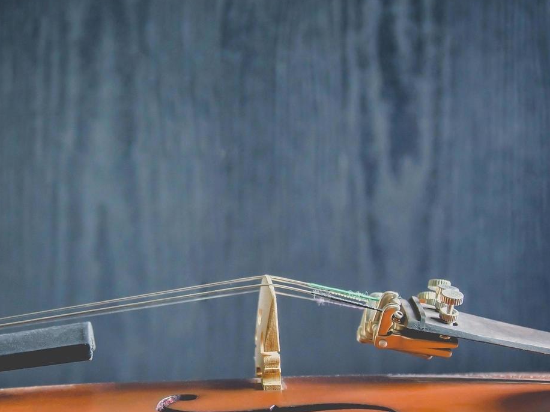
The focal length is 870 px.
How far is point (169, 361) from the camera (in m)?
0.297
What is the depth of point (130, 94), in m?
0.293
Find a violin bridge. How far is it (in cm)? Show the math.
Pixel: (268, 339)
Edge pixels: (266, 275), (269, 390)
Size in pixels = √((269 − 266)² + (390 − 275)²) = 115 px
Actual size ≈ 3.5 cm
Depth = focal length × actual size / size in pixels = 870 × 3.5 / 115 = 26.5 cm
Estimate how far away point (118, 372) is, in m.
0.296
